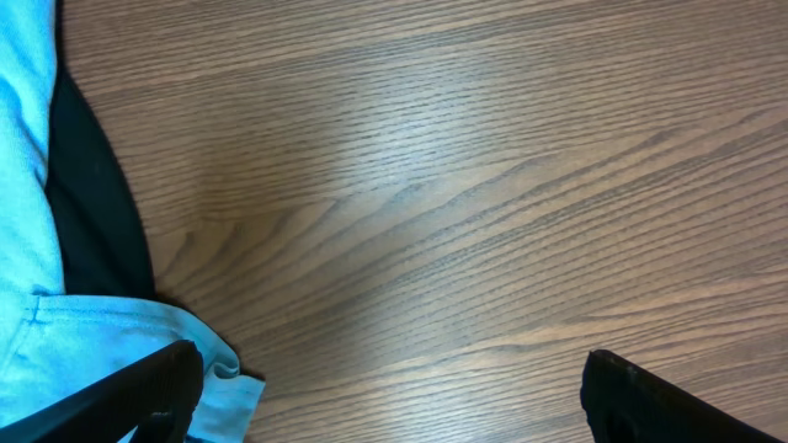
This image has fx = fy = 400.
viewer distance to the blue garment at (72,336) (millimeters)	220
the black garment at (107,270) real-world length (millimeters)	132
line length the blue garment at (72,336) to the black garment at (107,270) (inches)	1.5
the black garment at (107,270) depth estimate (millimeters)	231
